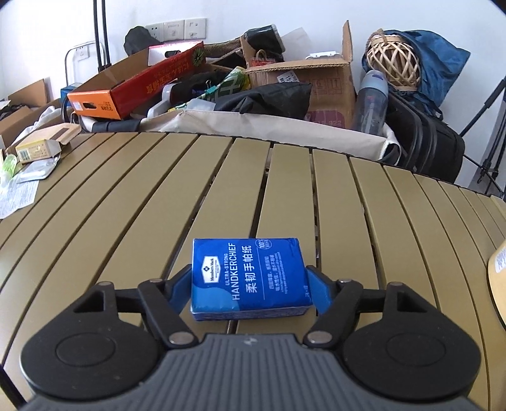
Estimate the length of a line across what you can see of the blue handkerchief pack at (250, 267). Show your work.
True size ≈ 5.3 cm
Endpoints: (250, 238), (251, 318)
Apparent size = sqrt((251 - 250)^2 + (318 - 238)^2) = 80 px
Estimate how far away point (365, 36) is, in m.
0.596
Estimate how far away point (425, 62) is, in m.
0.462
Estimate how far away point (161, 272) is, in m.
0.177
